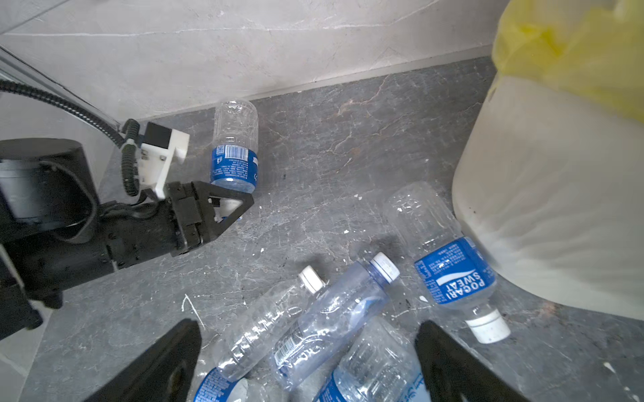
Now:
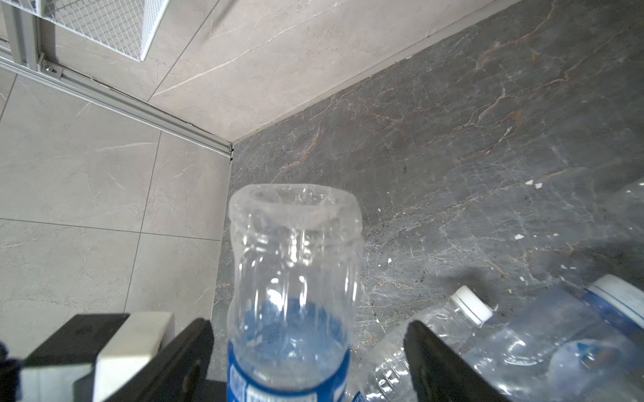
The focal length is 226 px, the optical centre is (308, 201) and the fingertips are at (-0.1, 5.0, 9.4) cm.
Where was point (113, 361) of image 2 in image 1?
out of view
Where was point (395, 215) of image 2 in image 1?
[271, 212]
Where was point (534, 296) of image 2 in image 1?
[347, 271]
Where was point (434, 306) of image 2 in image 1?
[289, 285]
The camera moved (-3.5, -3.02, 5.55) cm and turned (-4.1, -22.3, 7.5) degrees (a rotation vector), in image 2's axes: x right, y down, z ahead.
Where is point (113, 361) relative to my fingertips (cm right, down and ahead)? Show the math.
In image 1: out of view, so can't triangulate
Depth: about 9.2 cm
Right of the camera: about -7.9 cm
Down from the camera: about 6.1 cm
From the fingertips = (right, down, depth) - fingertips = (-7.9, 6.1, 9.2) - (-0.1, 5.0, 9.4) = (-7.8, 1.1, -0.2) cm
Would closing now pinch that exact spot? no
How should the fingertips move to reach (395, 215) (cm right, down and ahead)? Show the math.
In image 1: (271, 212)
Lens distortion: small
With the camera's turn undone = (271, 212) rotated by (4.1, 22.3, -7.5) degrees = (361, 195)
Disparity in x = 361 - 395 = -34 px
Pixels from centre = 361 - 308 = 53 px
Depth = (focal length * move right - pixels from centre * move ahead) / disparity = (226 * (-3.5) - 53 * 5.55) / (-34) = (-791 - 294.15) / (-34) = -1085.15 / (-34) = 31.9 cm
Right of the camera = (x - centre x) * depth / focal length = (395 - 308) * 31.9 / 226 = 12.3 cm
Down from the camera = (y - centre y) * depth / focal length = (215 - 201) * 31.9 / 226 = 2.0 cm
From the fingertips = (right, down, depth) - fingertips = (12.3, 2.0, 31.9) - (-0.1, 5.0, 9.4) = (12.4, -3.0, 22.5) cm
Would closing now pinch that exact spot? no
